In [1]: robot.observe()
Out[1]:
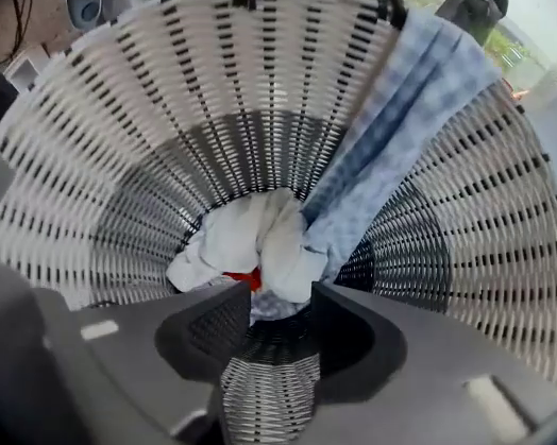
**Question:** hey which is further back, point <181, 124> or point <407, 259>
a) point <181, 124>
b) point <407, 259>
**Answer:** b)

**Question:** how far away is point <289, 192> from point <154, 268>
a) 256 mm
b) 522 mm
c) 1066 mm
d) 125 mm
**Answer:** a)

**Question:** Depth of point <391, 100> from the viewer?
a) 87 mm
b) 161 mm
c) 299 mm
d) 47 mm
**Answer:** a)

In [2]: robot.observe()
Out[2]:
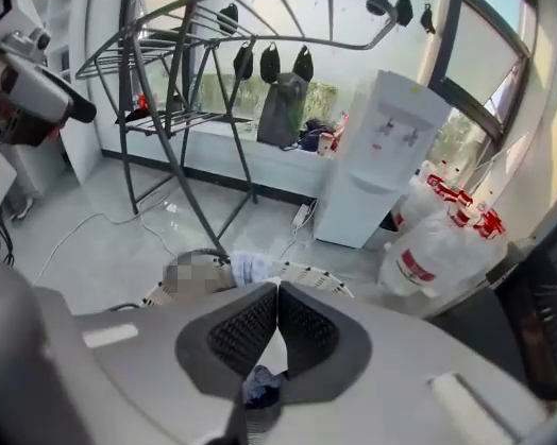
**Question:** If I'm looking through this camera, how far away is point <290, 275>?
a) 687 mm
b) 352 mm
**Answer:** b)

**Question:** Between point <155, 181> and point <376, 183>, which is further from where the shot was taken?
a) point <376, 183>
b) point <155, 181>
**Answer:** b)

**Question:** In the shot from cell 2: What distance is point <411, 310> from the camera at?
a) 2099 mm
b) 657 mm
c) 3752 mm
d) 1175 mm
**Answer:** b)

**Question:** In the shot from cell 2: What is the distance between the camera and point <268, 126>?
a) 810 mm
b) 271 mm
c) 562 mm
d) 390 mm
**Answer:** a)

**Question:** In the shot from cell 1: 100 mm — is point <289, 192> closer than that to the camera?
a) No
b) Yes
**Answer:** a)

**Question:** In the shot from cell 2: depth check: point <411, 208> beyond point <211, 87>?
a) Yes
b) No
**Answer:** b)

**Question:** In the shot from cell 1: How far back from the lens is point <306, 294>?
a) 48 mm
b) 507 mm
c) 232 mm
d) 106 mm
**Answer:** c)

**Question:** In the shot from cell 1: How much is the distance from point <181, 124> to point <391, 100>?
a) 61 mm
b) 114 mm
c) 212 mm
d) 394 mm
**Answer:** c)

